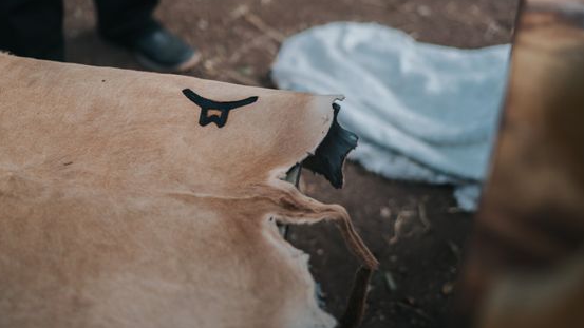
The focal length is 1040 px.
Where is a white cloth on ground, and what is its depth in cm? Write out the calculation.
Location: (404, 100)
Endpoints: (286, 39), (491, 145)
Span in the image = √((491 - 286)² + (145 - 39)²) = 231 px
Real span ≈ 59.1 cm
Depth = focal length · real span / span in the image = 1040 · 59.1 / 231 = 266.1 cm
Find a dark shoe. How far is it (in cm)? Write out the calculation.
Location: (162, 51)
Endpoints: (108, 38), (198, 61)
Span in the image = √((198 - 108)² + (61 - 38)²) = 93 px
Real span ≈ 25.2 cm
Depth = focal length · real span / span in the image = 1040 · 25.2 / 93 = 281.8 cm
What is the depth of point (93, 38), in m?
2.96
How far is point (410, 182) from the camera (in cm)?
253.7
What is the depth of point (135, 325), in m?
1.58
